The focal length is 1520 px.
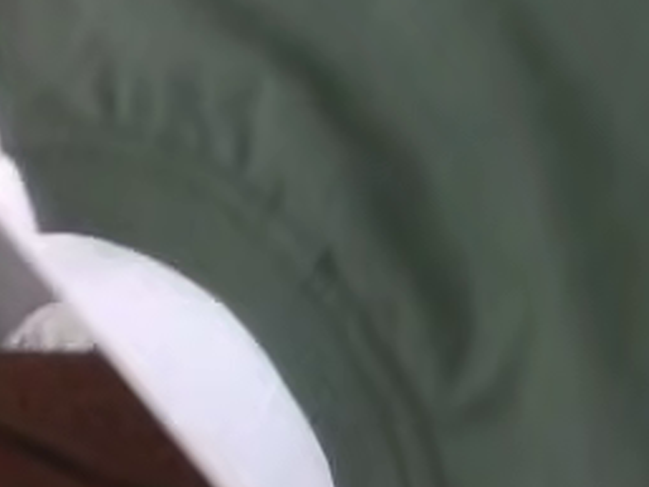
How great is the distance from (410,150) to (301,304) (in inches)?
1.78

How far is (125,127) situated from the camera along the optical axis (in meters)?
0.382

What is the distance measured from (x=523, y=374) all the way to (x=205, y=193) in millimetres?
101

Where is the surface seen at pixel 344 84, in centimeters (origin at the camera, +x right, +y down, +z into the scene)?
(0.4, -3.4, 33.0)

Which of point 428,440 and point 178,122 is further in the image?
point 178,122

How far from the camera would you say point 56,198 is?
40.2cm

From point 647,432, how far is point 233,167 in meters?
0.124

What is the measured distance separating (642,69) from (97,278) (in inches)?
6.59

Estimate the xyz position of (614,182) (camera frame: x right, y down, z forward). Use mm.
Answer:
(54, -11, 281)

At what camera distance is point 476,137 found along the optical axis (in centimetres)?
30.5

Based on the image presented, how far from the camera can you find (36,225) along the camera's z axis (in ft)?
1.345

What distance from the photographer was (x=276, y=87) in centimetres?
34.4

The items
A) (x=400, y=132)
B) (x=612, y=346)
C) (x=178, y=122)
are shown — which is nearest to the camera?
(x=612, y=346)

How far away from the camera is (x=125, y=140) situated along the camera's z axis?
38.2 centimetres

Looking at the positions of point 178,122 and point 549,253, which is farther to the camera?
point 178,122

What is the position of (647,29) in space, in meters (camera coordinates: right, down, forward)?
(0.059, -0.040, 0.277)

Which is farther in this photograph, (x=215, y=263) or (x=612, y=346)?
(x=215, y=263)

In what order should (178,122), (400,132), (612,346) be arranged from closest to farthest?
1. (612,346)
2. (400,132)
3. (178,122)

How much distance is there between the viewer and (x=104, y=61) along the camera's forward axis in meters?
0.386

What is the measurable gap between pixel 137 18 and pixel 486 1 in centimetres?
10.6

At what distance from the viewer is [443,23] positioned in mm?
312

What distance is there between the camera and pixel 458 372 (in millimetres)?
307

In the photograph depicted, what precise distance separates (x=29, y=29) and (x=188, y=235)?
0.267ft
